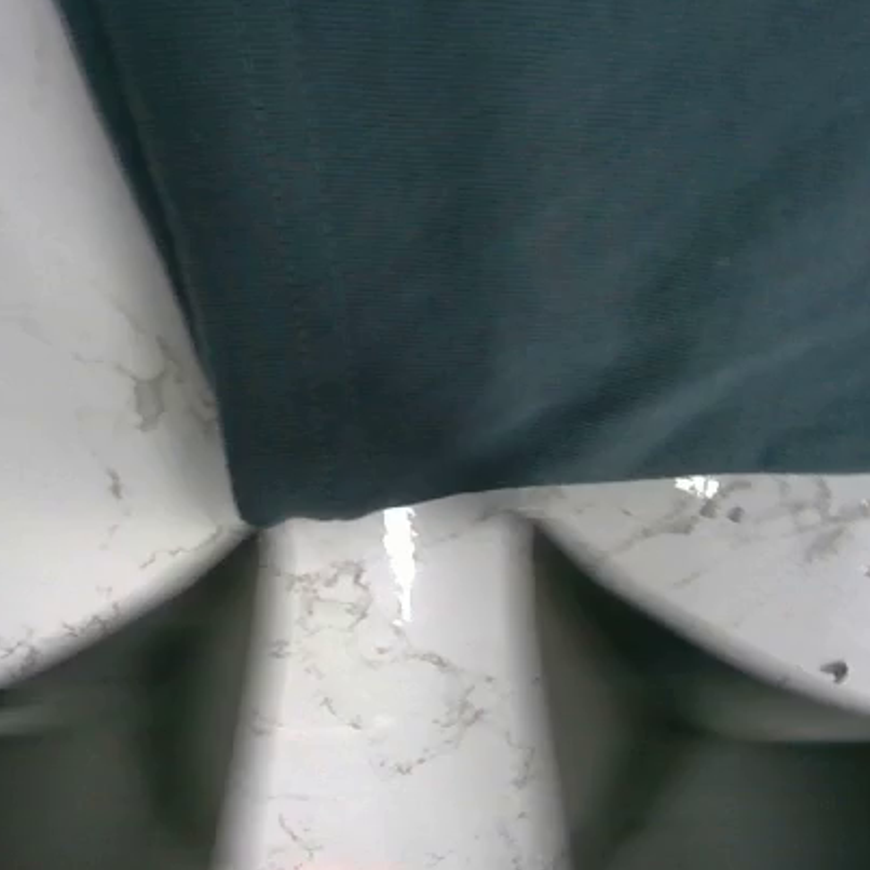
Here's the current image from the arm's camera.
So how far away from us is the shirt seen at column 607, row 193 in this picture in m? 0.11
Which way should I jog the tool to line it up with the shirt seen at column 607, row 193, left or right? right
